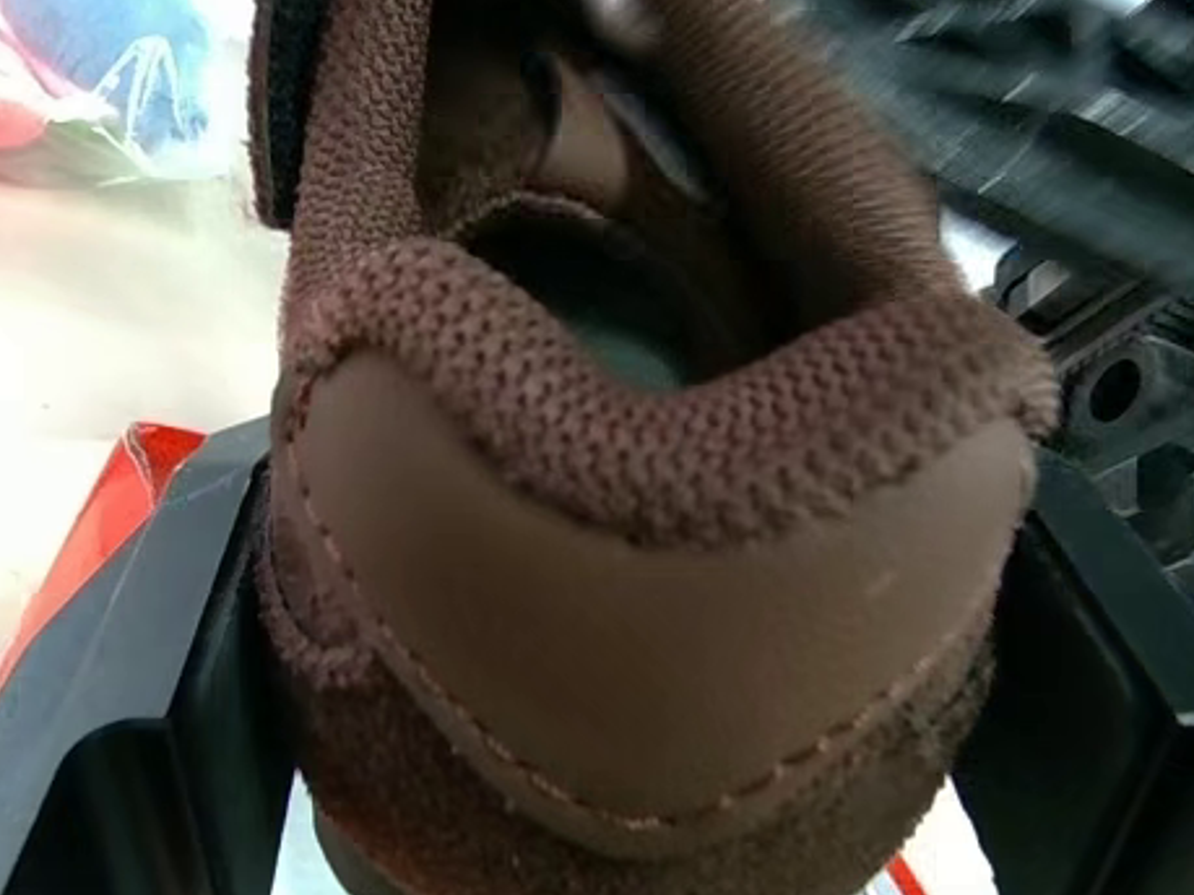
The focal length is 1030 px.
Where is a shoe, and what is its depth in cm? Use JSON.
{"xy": [656, 422], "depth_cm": 5.6}
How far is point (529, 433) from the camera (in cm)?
5.5
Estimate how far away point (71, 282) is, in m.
0.362
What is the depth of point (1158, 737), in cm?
6.2
